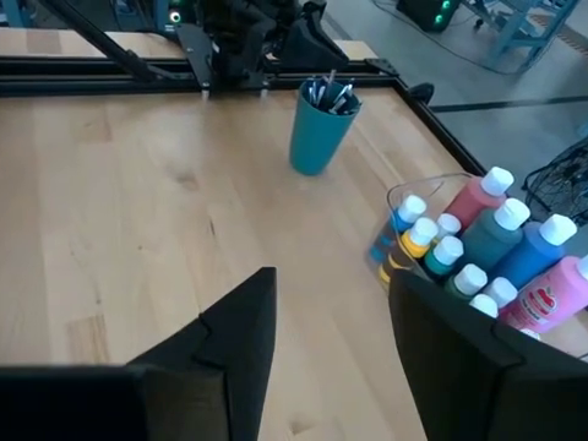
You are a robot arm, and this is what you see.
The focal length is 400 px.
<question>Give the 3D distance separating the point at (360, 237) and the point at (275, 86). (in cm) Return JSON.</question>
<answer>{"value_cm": 35}</answer>
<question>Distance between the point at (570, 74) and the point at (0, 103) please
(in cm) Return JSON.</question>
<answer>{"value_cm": 450}</answer>
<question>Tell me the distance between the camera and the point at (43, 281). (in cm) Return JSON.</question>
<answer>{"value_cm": 41}</answer>
